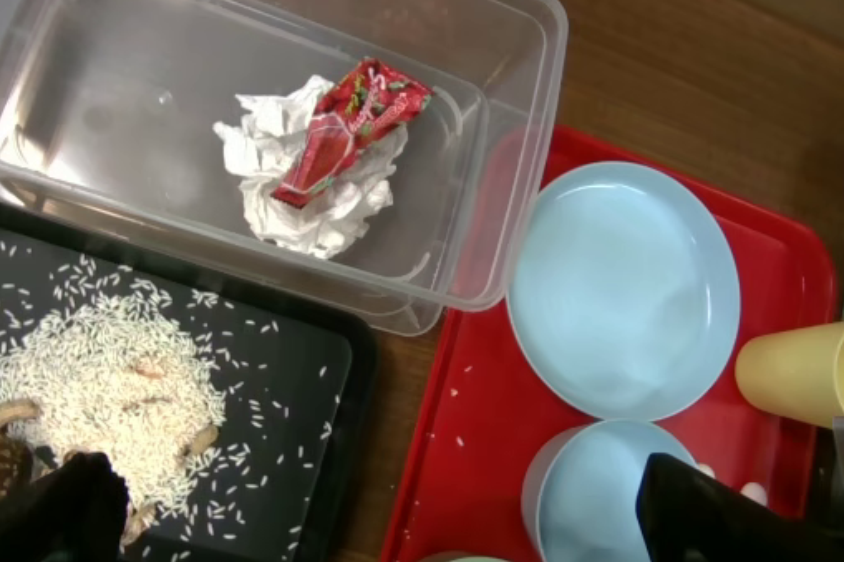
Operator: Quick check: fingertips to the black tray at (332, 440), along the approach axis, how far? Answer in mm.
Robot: 192 mm.
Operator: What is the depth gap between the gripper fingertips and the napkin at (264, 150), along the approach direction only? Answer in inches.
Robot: 9.7 in.
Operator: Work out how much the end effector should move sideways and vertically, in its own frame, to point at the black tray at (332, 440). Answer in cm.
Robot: Left 3.2 cm; down 16.1 cm.
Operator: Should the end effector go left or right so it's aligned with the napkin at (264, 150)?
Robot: Left.
